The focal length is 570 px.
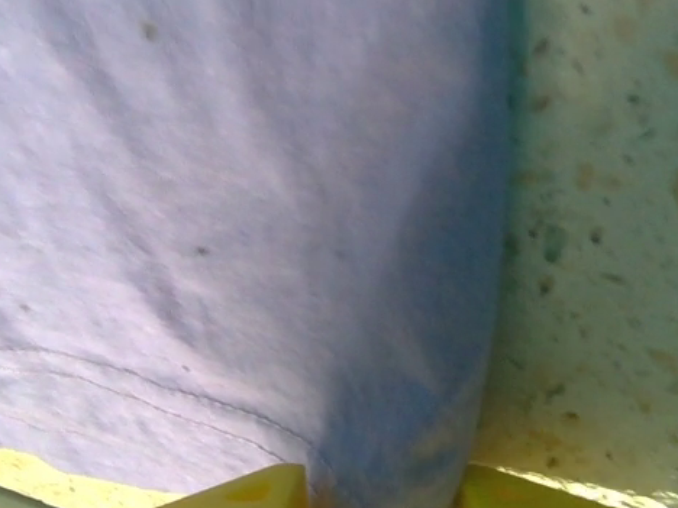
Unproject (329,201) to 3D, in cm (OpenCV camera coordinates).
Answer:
(-0.1, -0.7, 8.3)

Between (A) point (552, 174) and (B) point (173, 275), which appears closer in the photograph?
(A) point (552, 174)

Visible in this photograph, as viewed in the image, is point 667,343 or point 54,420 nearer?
point 667,343

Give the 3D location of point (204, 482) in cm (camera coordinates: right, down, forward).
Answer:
(-3.1, 5.2, 12.9)

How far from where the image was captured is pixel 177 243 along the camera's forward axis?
0.329 feet

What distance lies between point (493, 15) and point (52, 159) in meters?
0.085

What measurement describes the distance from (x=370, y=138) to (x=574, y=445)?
5.5cm

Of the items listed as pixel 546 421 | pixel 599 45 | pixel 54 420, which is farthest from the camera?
pixel 54 420

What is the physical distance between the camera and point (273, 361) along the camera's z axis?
10.1 cm

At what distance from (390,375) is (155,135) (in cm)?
5.4

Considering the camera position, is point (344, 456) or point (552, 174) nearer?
point (552, 174)

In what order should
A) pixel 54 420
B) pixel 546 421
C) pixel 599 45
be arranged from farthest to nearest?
1. pixel 54 420
2. pixel 546 421
3. pixel 599 45

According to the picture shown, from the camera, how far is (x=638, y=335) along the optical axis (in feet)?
0.234

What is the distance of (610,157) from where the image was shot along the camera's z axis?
0.211ft

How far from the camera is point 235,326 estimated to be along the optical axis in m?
0.102

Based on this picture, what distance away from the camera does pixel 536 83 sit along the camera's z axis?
0.213ft

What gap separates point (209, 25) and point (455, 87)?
37mm

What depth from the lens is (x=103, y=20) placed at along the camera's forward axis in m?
0.090

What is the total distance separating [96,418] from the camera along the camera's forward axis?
0.443 feet

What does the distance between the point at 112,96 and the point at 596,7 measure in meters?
0.074

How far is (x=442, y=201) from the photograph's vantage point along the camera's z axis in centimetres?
7.3

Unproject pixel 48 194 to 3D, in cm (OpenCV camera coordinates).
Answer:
(-5.7, -1.2, 11.5)

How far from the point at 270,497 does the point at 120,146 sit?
0.063 metres
